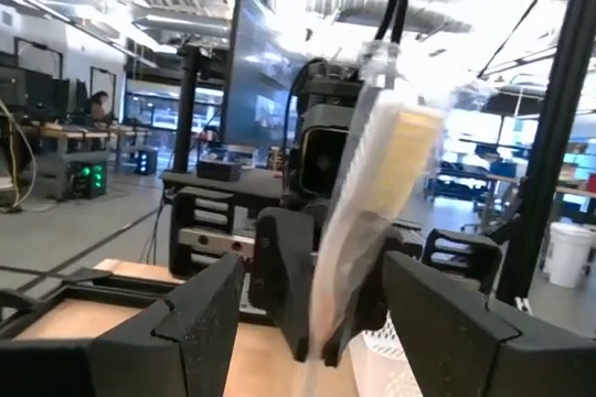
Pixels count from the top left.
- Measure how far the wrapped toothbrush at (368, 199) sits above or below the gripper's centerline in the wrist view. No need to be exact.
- up 1 in
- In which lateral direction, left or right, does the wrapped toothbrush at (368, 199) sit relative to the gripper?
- right
